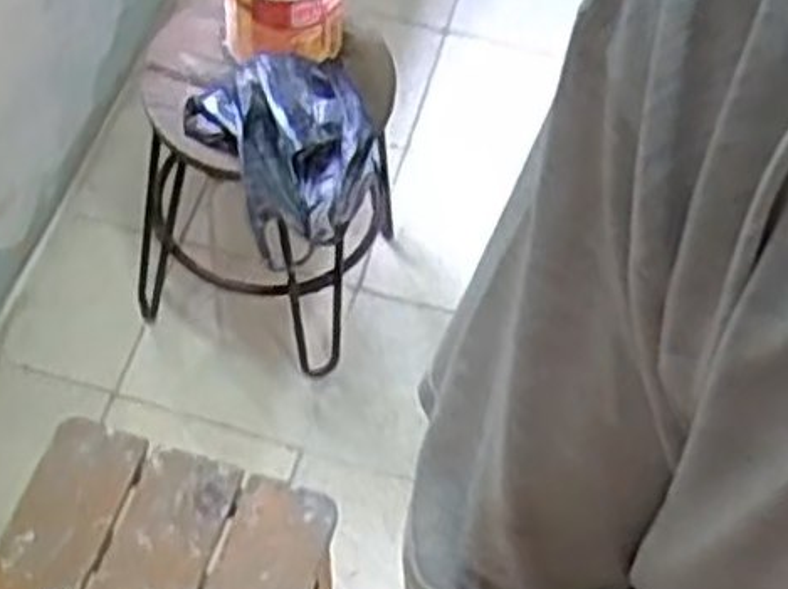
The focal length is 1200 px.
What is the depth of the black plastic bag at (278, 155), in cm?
145.4
